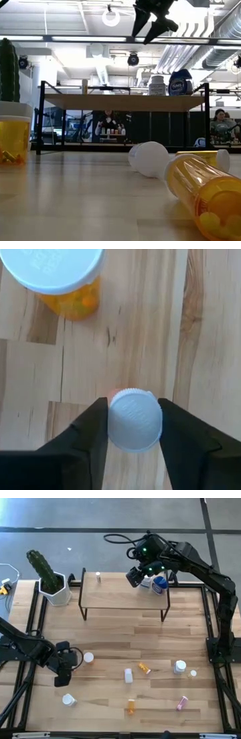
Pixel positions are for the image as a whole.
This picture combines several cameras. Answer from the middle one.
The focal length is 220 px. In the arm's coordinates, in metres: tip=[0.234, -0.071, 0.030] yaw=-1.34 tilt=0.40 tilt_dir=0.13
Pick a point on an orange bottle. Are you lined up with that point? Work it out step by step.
Orange bottle: at (59, 279)
Where the gripper would land: (136, 409)
Gap right in the image ~ -0.034 m
Gap up in the image ~ 0.056 m
Image right, in the arm's axes = (cos(yaw), sin(yaw)) = (cos(-1.34), sin(-1.34)) = (0.229, -0.973)
Image up, in the arm's axes = (-sin(yaw), cos(yaw)) = (0.973, 0.229)
Move = gap right * image right + gap up * image up = -0.034 * (0.229, -0.973) + 0.056 * (0.973, 0.229) = (0.047, 0.046) m
Goal = tip + move = (0.234, -0.071) + (0.047, 0.046) = (0.281, -0.025) m
Distance to move = sqrt(0.047**2 + 0.046**2) = 0.066 m
Lined up (within 0.02 m)? 0.066 >= 0.02, so no
